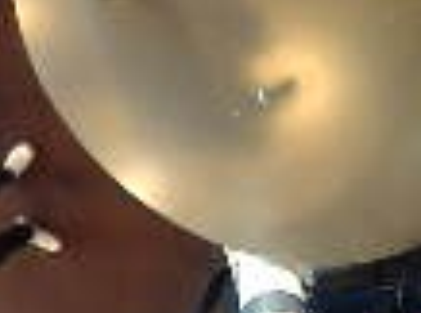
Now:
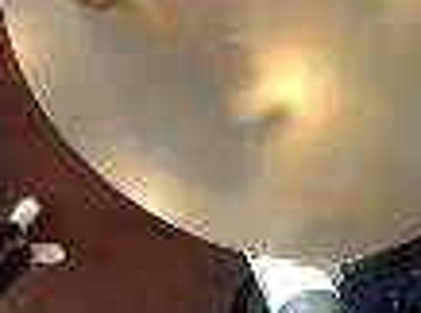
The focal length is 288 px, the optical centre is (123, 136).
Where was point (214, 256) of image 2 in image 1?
[194, 248]
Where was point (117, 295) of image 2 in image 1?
[103, 269]
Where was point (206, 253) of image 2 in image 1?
[187, 243]
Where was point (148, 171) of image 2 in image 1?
[141, 156]
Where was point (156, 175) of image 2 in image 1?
[148, 160]
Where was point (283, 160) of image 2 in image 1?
[268, 163]
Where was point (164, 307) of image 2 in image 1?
[147, 284]
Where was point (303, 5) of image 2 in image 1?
[307, 14]
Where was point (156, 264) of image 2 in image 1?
[143, 243]
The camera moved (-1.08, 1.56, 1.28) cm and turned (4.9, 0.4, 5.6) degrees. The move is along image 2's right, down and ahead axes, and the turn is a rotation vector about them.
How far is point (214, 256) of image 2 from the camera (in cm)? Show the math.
Match in image 1: (194, 248)
Lens distortion: too large to triangulate
Estimated depth: about 122.7 cm
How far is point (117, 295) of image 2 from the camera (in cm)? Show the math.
Match in image 1: (103, 269)
Lens distortion: too large to triangulate
Estimated depth: about 139.3 cm
